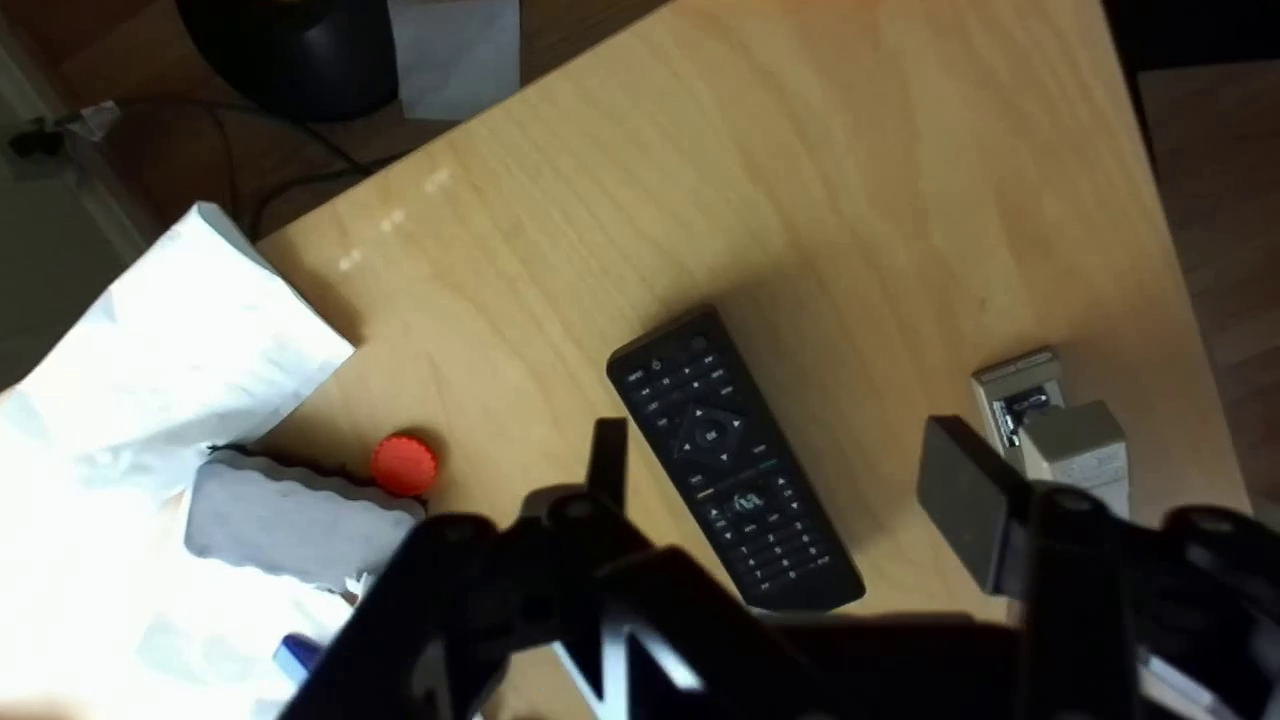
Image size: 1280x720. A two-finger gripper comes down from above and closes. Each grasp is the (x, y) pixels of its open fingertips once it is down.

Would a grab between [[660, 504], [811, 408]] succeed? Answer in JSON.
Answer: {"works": true}

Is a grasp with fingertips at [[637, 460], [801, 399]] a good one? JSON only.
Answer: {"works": true}

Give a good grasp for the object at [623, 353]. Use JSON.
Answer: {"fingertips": [[668, 499], [811, 430]]}

